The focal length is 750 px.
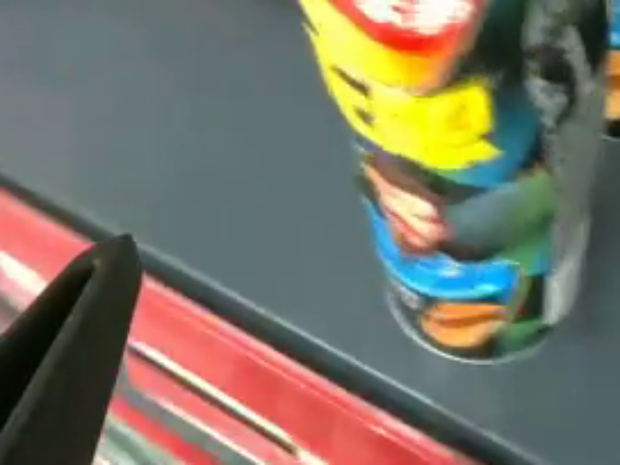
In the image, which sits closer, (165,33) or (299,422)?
(299,422)

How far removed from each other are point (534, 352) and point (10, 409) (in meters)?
0.19

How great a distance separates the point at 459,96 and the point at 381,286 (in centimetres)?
14.8

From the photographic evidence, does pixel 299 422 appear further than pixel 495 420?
Yes

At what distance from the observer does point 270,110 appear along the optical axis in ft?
1.09

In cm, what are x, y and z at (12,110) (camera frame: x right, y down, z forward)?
(-14.1, -5.7, 36.8)

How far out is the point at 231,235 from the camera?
0.977ft

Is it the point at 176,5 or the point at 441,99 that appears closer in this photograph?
the point at 441,99

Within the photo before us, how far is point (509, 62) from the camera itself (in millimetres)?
125

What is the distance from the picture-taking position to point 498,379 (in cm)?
23.8

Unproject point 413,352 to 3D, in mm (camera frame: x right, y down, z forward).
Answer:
(35, 41, 250)

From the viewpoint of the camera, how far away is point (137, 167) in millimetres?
330

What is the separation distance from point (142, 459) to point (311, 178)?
41.14 inches

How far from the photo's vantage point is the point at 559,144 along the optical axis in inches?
6.15

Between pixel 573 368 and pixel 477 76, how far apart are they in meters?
0.14

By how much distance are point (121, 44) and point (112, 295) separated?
0.29 metres

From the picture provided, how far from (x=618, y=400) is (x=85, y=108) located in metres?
0.27

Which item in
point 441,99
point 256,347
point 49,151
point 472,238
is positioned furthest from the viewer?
point 49,151

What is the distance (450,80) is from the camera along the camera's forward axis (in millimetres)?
124

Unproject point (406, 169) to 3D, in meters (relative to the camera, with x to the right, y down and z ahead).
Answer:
(0.020, -0.012, 0.150)

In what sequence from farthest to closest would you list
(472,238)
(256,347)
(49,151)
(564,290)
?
1. (49,151)
2. (256,347)
3. (564,290)
4. (472,238)

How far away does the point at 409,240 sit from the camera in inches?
7.18

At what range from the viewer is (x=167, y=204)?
0.31 meters
